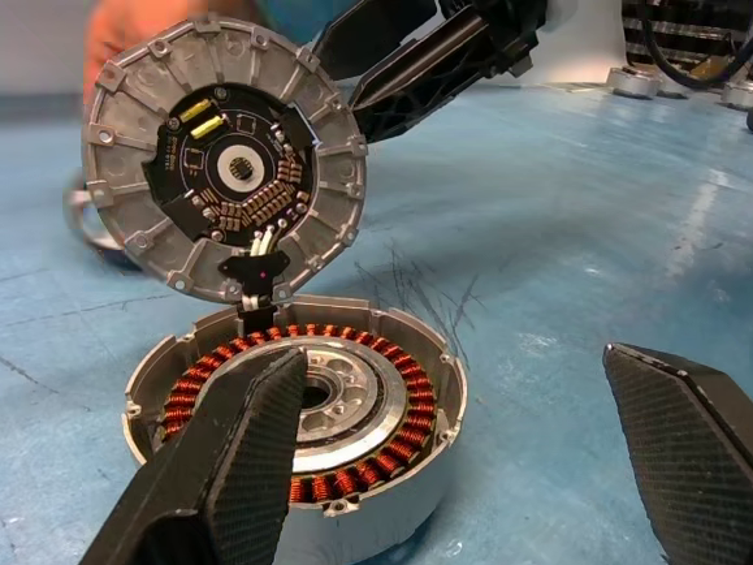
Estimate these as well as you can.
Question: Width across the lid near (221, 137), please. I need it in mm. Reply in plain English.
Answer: The lid near (221, 137) is approximately 90 mm in width.

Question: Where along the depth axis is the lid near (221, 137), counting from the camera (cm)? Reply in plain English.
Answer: From the lens, the lid near (221, 137) is about 17.0 cm away.

